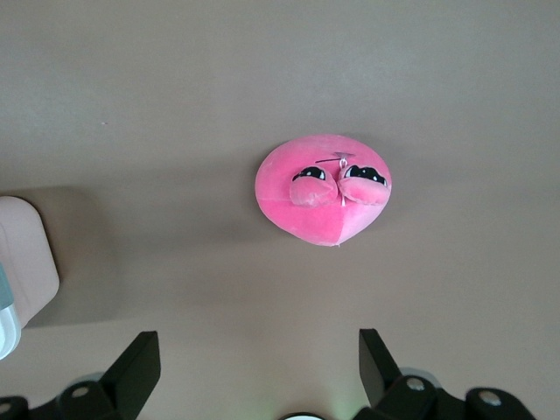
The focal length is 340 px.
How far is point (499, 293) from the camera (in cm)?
58.9
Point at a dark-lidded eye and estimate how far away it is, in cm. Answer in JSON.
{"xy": [354, 171], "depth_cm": 37.7}
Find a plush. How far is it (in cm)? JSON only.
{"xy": [324, 185], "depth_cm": 35.5}
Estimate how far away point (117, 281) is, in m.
0.601
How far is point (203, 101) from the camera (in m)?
0.515
